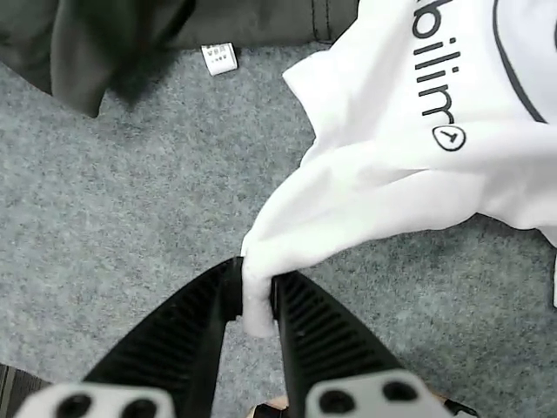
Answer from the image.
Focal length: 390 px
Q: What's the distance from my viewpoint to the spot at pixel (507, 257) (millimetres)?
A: 194 mm
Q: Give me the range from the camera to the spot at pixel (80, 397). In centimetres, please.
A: 7 cm
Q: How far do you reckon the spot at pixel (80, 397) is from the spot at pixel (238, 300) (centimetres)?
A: 6 cm
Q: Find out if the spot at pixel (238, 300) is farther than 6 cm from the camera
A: Yes
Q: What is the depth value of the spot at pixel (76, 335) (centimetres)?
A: 24 cm
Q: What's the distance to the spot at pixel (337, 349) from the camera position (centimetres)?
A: 9 cm
